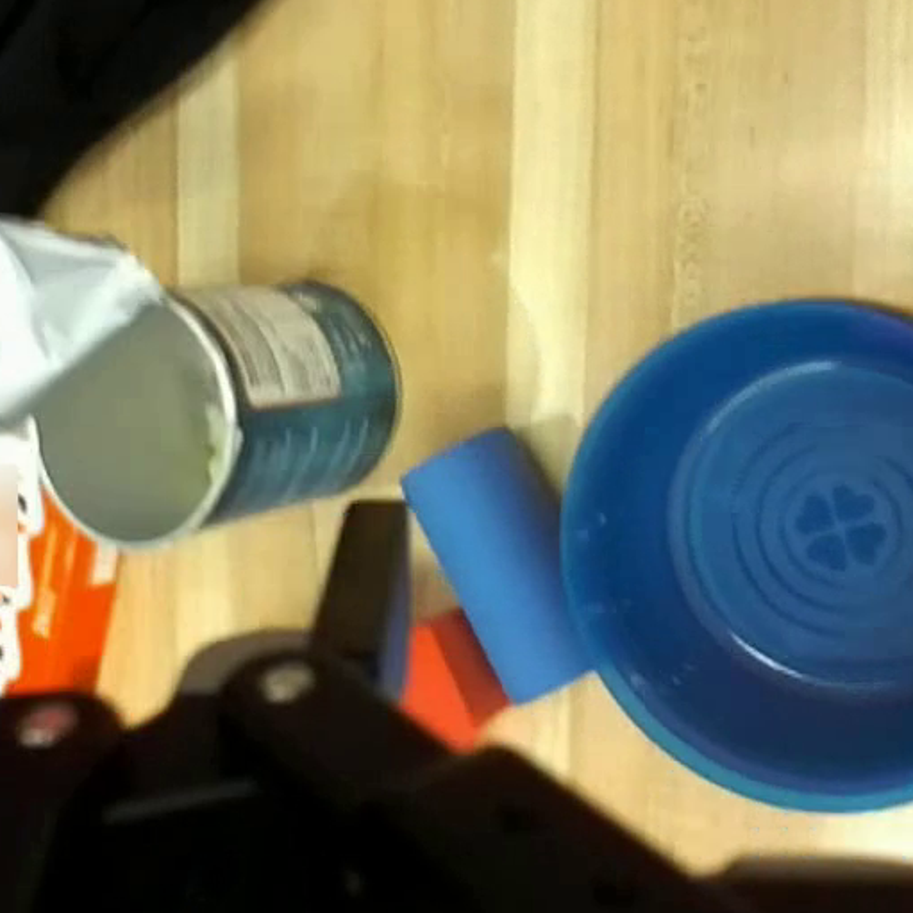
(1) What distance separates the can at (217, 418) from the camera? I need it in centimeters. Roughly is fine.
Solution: 37 cm
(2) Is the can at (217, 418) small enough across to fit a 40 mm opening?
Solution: no
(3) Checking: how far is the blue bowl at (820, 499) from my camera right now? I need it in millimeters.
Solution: 335 mm
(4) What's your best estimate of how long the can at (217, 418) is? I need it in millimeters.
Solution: 110 mm
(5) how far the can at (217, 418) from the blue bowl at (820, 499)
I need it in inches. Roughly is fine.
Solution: 7 in
